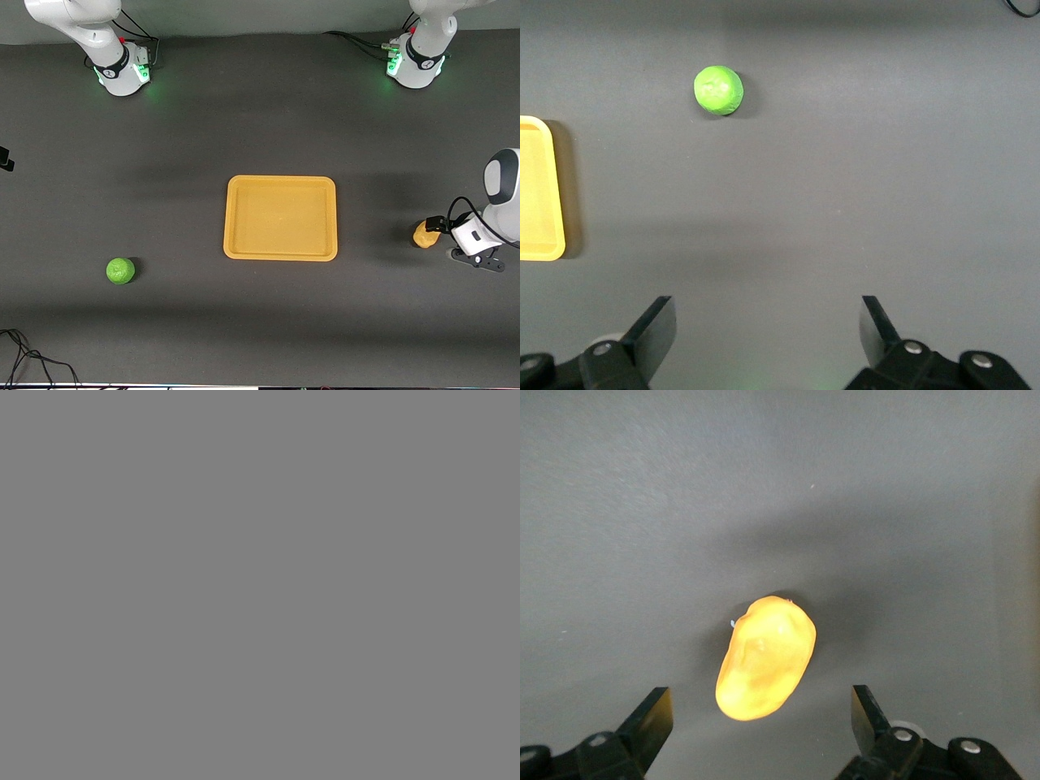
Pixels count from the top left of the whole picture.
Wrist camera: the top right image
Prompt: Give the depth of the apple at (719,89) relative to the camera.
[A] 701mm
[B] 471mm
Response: [B] 471mm

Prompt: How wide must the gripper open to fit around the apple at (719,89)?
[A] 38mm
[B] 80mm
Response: [B] 80mm

